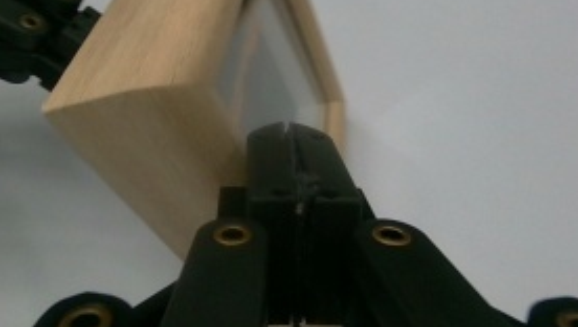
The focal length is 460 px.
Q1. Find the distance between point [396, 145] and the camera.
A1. 235 millimeters

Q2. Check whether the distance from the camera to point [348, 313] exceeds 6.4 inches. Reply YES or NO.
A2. NO

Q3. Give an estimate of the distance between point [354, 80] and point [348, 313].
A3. 203 millimeters

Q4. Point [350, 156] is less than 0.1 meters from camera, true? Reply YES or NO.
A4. NO

